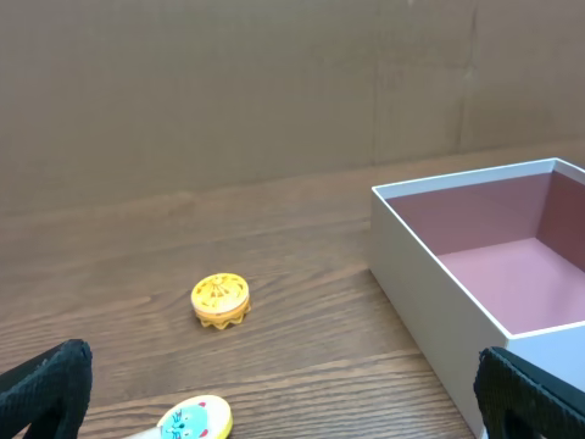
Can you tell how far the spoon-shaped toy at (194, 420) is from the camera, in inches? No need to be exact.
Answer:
10 inches.
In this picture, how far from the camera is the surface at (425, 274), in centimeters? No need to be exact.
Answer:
I'd estimate 28 centimeters.
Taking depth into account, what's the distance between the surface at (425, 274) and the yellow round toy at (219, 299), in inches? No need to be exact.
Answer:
Approximately 7 inches.
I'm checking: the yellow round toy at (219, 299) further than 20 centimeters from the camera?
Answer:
Yep
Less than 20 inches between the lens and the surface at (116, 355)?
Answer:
Yep
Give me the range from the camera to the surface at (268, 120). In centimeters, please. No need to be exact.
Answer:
The surface at (268, 120) sits about 57 centimeters away.
